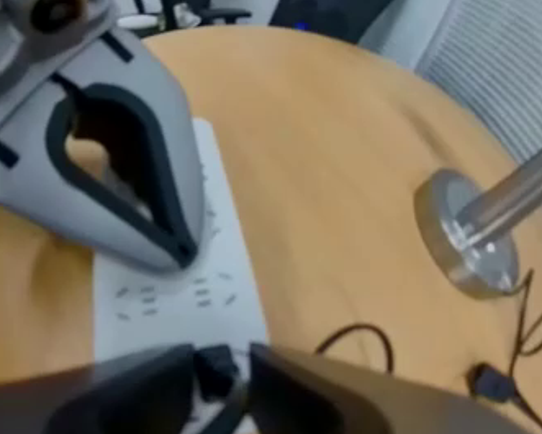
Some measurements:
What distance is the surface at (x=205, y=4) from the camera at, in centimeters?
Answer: Approximately 101.1 centimeters.
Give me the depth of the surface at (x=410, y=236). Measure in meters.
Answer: Its depth is about 0.236 meters.
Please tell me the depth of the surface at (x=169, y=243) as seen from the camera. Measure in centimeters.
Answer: It's roughly 10.5 centimeters from the lens.
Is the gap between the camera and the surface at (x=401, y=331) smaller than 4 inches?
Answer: no
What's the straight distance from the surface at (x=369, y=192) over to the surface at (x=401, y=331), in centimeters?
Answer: roughly 13.3 centimeters
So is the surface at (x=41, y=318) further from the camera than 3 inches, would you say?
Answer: yes
